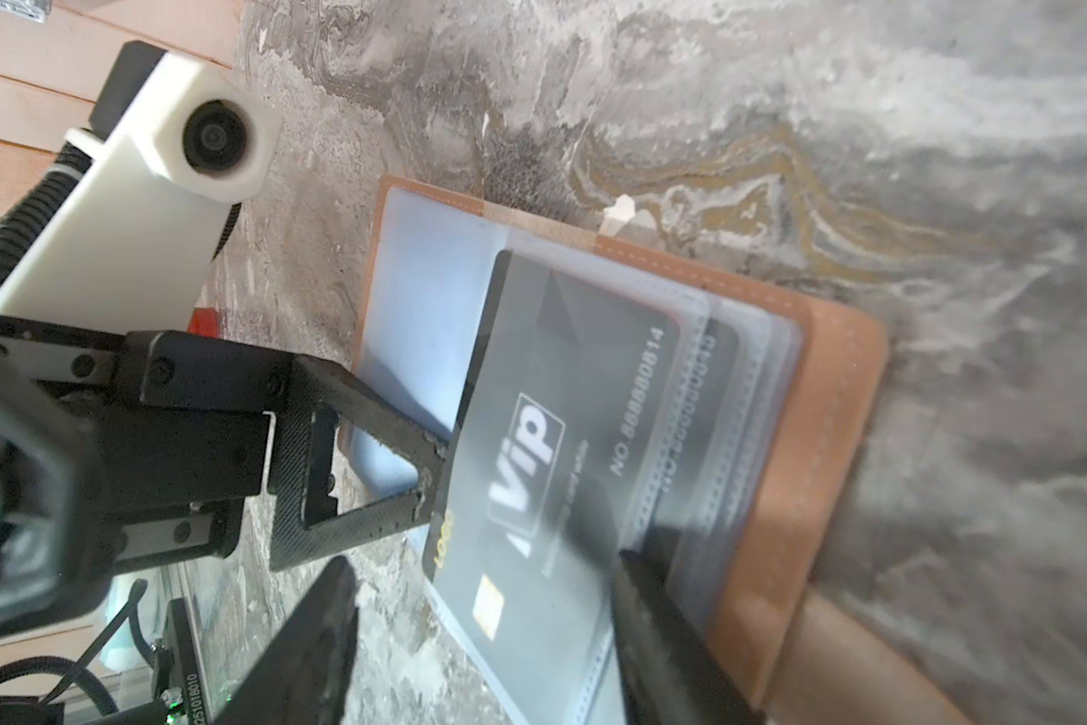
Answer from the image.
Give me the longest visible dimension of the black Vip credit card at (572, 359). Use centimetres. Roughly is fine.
8 cm.
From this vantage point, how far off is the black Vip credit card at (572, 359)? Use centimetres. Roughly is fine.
11 cm.
